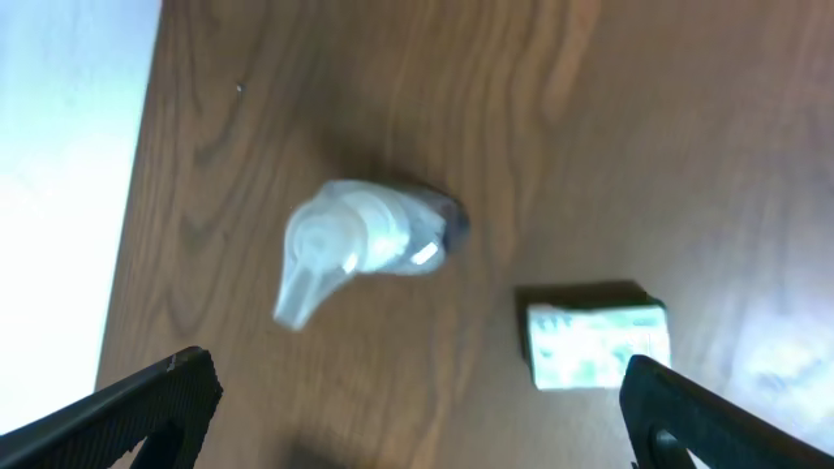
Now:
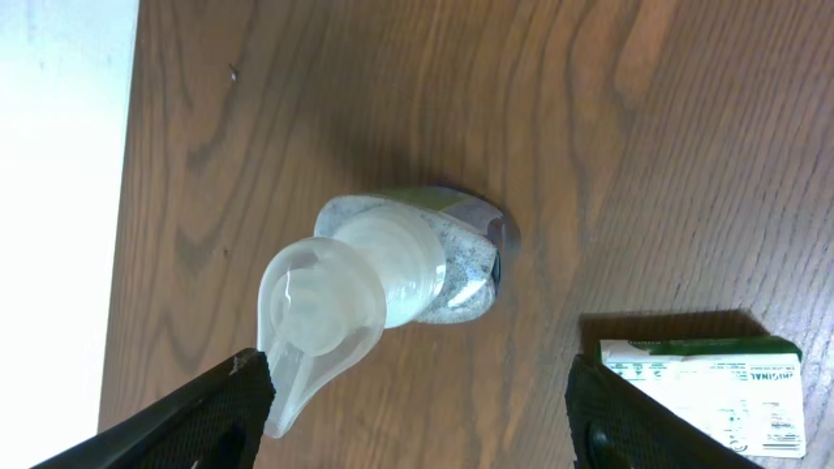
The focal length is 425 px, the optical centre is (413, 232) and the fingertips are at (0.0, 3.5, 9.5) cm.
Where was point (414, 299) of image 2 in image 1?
[387, 249]
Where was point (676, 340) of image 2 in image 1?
[583, 300]
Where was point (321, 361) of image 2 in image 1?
[327, 276]
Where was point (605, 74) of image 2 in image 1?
[535, 99]
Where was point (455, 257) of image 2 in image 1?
[416, 225]
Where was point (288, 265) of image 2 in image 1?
[308, 214]
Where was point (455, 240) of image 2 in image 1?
[416, 213]
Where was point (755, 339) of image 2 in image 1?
[636, 299]
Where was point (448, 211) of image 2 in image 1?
[413, 195]
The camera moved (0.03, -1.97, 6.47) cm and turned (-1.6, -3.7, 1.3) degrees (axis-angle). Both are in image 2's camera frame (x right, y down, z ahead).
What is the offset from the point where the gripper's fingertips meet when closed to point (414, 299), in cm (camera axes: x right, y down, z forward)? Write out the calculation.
Match in image 1: (387, 249)
Lens distortion: small
Corrected for the turn = (387, 249) rotated by (1.6, 3.7, -1.3) degrees = (415, 237)
Shift in y = 237 − 299 = -62 px
Pixels from centre = 237 − 232 = 5 px
Depth = (focal length × move down − pixels from centre × move ahead) ÷ shift = (425 × (-1.97) − 5 × 6.47) ÷ (-62) = (-837.25 − 32.35) ÷ (-62) = -869.6 ÷ (-62) = 14.0 cm
Right of the camera = (x − centre x) × depth ÷ focal length = (414 − 413) × 14.0 ÷ 425 = 0.0 cm
Down from the camera = (y − centre y) × depth ÷ focal length = (299 − 232) × 14.0 ÷ 425 = 2.2 cm
Offset = (right, down, depth) − fingertips = (0.0, 2.2, 14.0) − (0.0, 3.5, 9.5) = (0.0, -1.3, 4.5) cm
Would the fingertips close on that exact spot? no
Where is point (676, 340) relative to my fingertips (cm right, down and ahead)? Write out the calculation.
Match in image 1: (583, 300)
Lens distortion: small
Corrected for the turn = (583, 300) rotated by (1.6, 3.7, -1.3) degrees = (616, 285)
Shift in x = 616 − 676 = -60 px
Pixels from centre = 616 − 413 = 203 px
Depth = (focal length × move right − pixels from centre × move ahead) ÷ shift = (425 × 0.03 − 203 × 6.47) ÷ (-60) = (12.75 − 1313.41) ÷ (-60) = -1300.66 ÷ (-60) = 21.7 cm
Right of the camera ≈ 13.6 cm
Down from the camera ≈ 5.6 cm
Offset = (right, down, depth) − fingertips = (13.6, 5.6, 21.7) − (0.0, 3.5, 9.5) = (13.6, 2.1, 12.2) cm
Would the fingertips close on that exact spot? no
